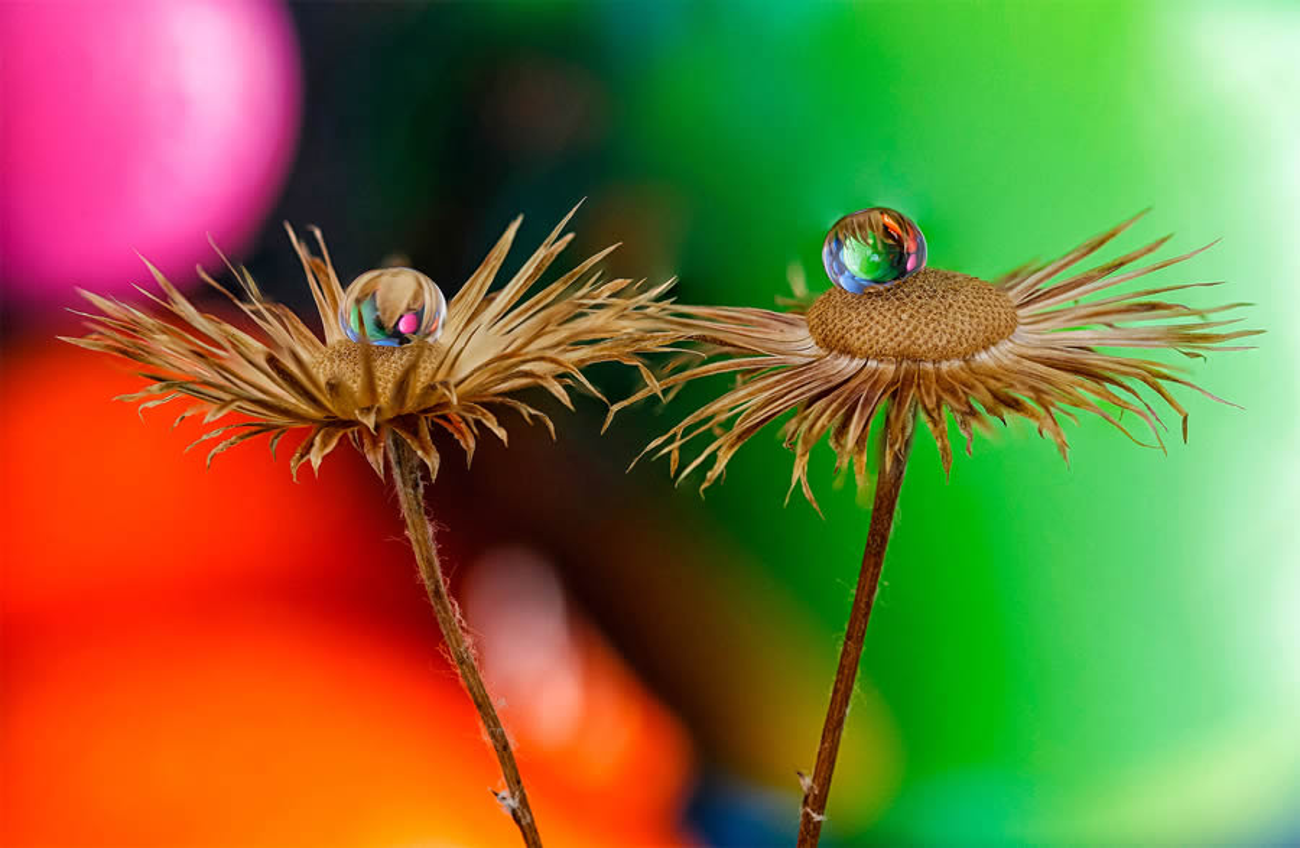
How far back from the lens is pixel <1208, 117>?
8.8 centimeters.

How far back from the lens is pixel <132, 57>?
8.7 centimeters.

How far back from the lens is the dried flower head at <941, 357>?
6.6 centimeters.

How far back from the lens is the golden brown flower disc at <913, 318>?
6.6 centimeters.

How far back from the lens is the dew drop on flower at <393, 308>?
6.7 centimeters.

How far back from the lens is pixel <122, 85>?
8.7 centimeters.

